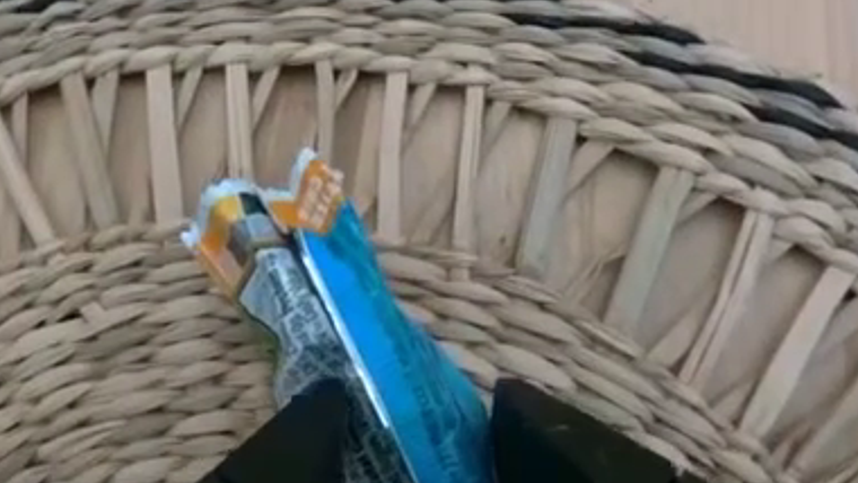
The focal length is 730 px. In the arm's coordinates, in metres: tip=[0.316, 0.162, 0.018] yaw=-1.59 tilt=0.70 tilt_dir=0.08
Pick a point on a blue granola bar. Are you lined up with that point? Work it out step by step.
Blue granola bar: at (380, 332)
Going straight down, the gripper lands at: (420, 406)
Offset right in the image ≈ -0.005 m
Offset up in the image ≈ 0.010 m
Image right, in the arm's axes = (cos(yaw), sin(yaw)) = (cos(-1.59), sin(-1.59)) = (-0.019, -1.000)
Image up, in the arm's axes = (-sin(yaw), cos(yaw)) = (1.000, -0.019)
Move = offset right × image right + offset up × image up = -0.005 × (-0.019, -1.000) + 0.010 × (1.000, -0.019) = (0.010, 0.005) m
Target = tip + move = (0.316, 0.162) + (0.010, 0.005) = (0.326, 0.167) m
Distance to move = √(0.010² + 0.005²) = 0.011 m
Lined up (within 0.02 m)? 0.011 < 0.02, so yes
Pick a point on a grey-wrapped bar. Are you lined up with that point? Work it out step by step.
Grey-wrapped bar: at (296, 350)
Going straight down, the gripper lands at: (420, 406)
Offset right in the image ≈ -0.018 m
Offset up in the image ≈ 0.008 m
Image right, in the arm's axes = (cos(yaw), sin(yaw)) = (cos(-1.59), sin(-1.59)) = (-0.019, -1.000)
Image up, in the arm's axes = (-sin(yaw), cos(yaw)) = (1.000, -0.019)
Move = offset right × image right + offset up × image up = -0.018 × (-0.019, -1.000) + 0.008 × (1.000, -0.019) = (0.008, 0.018) m
Target = tip + move = (0.316, 0.162) + (0.008, 0.018) = (0.324, 0.180) m
Distance to move = √(0.008² + 0.018²) = 0.01970 m
Lined up (within 0.02 m)? 0.01970 < 0.02, so yes
